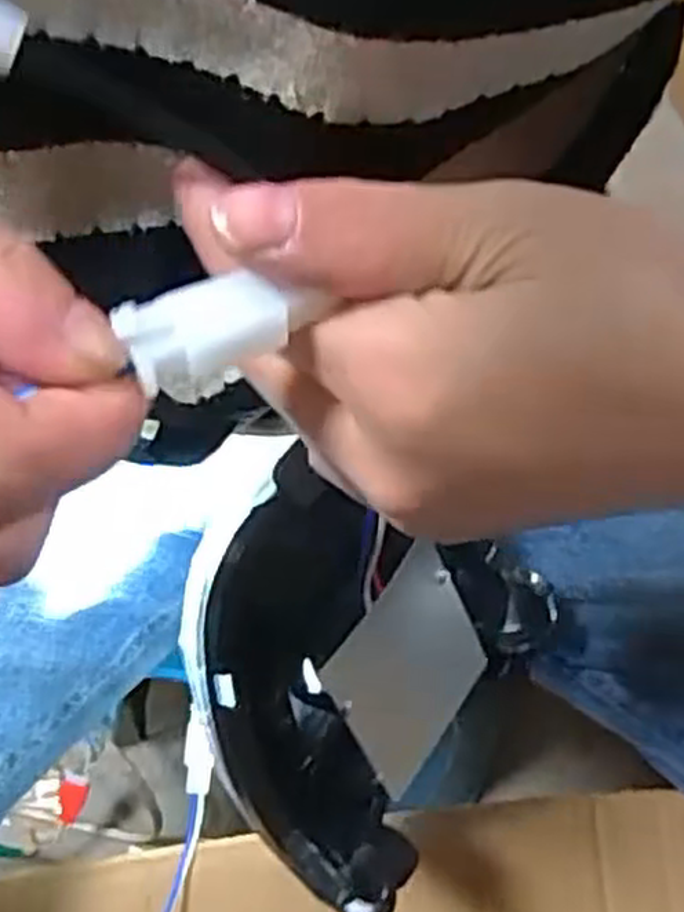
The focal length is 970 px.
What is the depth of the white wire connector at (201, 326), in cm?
15.7
